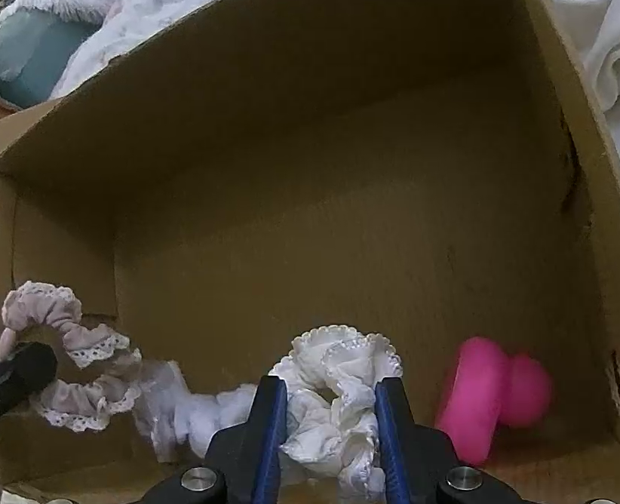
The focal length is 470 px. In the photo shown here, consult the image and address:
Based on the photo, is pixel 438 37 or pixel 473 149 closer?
pixel 438 37

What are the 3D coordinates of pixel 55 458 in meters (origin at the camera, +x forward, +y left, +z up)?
(0.215, 0.146, -0.114)

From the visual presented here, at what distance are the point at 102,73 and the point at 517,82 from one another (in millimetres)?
186

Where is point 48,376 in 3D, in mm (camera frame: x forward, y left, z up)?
(170, 112, -51)

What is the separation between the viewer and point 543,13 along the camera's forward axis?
101mm

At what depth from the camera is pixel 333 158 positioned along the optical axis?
234 mm

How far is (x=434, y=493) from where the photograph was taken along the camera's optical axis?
0.072 metres

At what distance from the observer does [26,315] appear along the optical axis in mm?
172

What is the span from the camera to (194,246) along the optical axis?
26.8 centimetres

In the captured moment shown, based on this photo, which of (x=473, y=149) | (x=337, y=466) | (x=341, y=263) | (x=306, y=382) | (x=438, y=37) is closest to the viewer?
(x=337, y=466)

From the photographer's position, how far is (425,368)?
0.636 feet

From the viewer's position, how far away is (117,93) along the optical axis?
0.623ft

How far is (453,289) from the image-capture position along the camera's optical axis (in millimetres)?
195

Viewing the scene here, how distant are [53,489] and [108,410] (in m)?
0.056

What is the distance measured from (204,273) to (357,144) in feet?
0.364

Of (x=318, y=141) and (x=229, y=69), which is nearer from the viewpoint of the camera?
(x=229, y=69)

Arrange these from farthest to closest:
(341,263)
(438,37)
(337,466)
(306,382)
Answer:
(341,263)
(438,37)
(306,382)
(337,466)

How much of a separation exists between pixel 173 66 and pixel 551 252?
17.8 cm

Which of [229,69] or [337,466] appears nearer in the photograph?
[337,466]

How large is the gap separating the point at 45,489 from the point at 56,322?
0.286 feet

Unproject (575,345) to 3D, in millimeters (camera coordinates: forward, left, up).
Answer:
(165, -108, -37)

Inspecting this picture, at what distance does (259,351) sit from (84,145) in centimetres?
14.5

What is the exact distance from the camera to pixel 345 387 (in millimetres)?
114
